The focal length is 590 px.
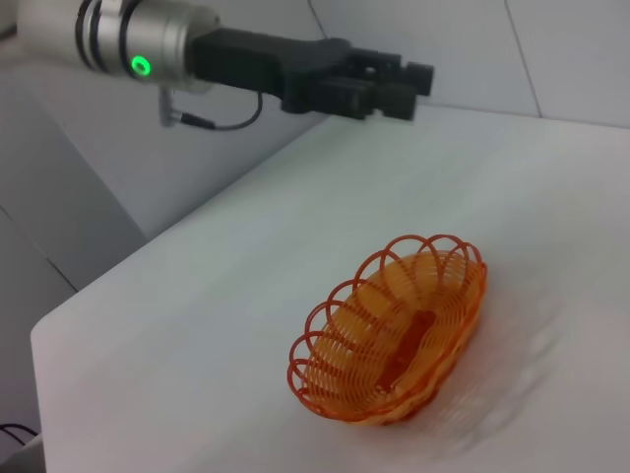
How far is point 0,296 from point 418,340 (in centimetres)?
101.6

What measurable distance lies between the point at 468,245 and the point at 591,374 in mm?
173

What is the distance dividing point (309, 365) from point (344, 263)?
0.15m

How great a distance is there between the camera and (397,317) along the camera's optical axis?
1.532ft

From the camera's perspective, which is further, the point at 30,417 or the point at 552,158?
the point at 30,417

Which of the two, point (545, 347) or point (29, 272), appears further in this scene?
point (29, 272)

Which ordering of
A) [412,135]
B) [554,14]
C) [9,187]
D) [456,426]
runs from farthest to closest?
[9,187] → [412,135] → [554,14] → [456,426]

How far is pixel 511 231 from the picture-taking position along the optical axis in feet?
1.67

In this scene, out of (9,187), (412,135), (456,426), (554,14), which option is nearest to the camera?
(456,426)

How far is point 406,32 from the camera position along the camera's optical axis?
74.9cm

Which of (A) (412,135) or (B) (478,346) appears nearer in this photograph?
(B) (478,346)

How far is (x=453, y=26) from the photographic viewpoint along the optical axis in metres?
0.67

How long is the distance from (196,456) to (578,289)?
312 mm

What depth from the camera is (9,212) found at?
3.711 ft

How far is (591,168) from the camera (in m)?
0.53

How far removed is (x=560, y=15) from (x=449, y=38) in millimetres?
171

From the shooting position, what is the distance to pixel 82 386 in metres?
0.65

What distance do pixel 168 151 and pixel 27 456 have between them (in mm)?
755

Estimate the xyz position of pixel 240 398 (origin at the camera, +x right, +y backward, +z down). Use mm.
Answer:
(-68, -500, 134)

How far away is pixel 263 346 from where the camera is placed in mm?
546

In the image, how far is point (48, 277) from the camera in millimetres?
1208

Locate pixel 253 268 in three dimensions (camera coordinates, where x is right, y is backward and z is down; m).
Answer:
(-0.077, -0.675, 0.035)

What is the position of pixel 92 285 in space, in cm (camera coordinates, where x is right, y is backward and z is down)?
(-33.1, -86.6, 6.8)
